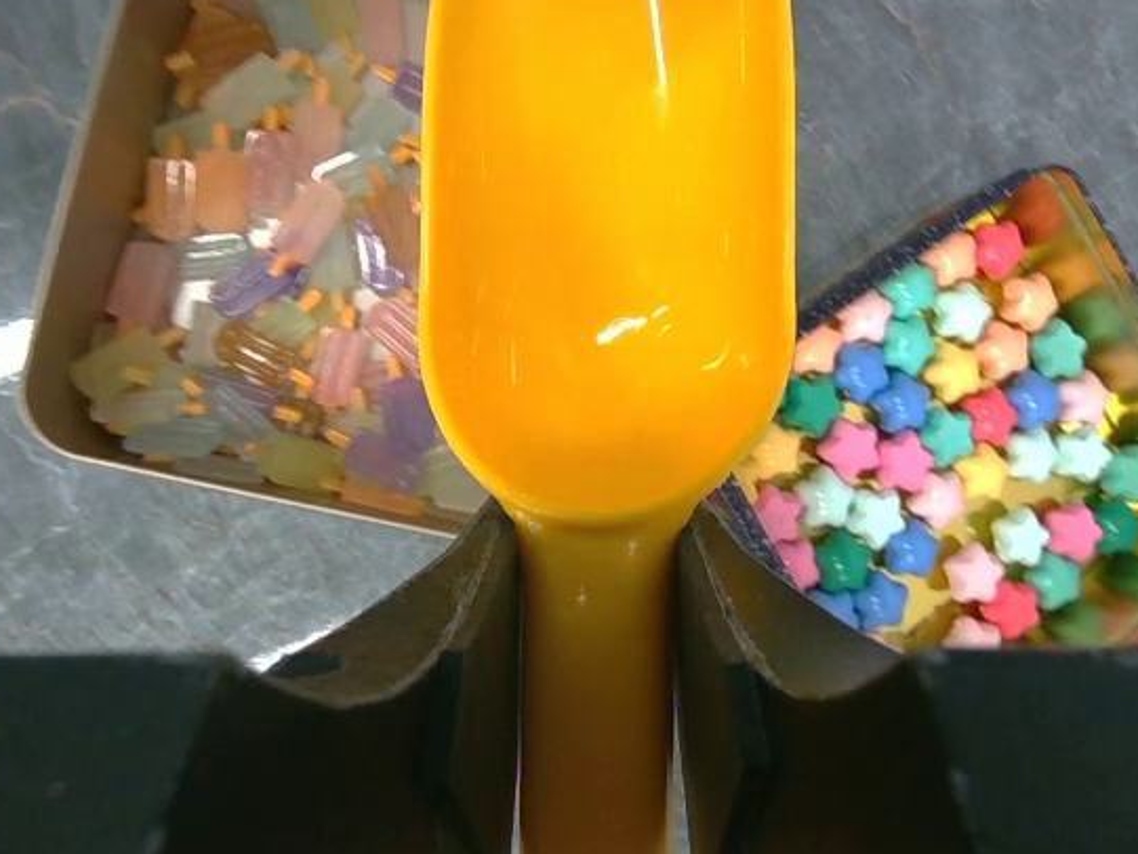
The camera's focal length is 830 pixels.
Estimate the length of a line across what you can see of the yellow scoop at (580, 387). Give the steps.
Real size ≈ 5.4 cm
Opposite edges: (428, 387), (781, 387)
Size in the image = 781 - 428 = 353 px
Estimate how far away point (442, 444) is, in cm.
28.9
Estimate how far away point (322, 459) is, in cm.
27.5
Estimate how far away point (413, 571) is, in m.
0.30
